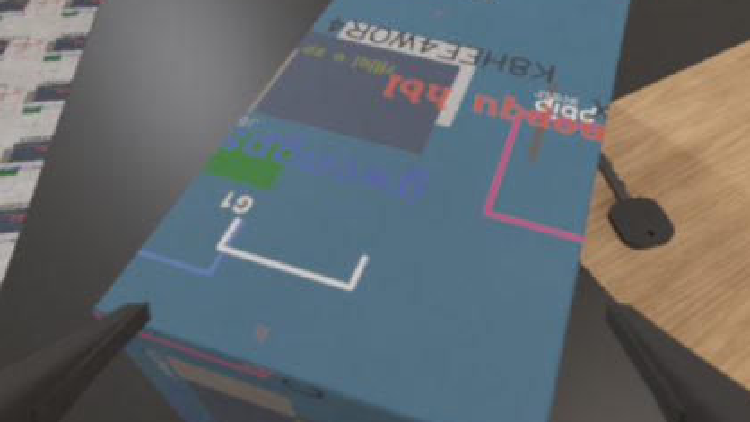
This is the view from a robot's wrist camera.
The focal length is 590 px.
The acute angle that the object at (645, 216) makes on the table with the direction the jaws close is 75°.
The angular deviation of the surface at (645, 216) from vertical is 90°.
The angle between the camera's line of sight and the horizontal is 52°.
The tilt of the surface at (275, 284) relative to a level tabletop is 0°.
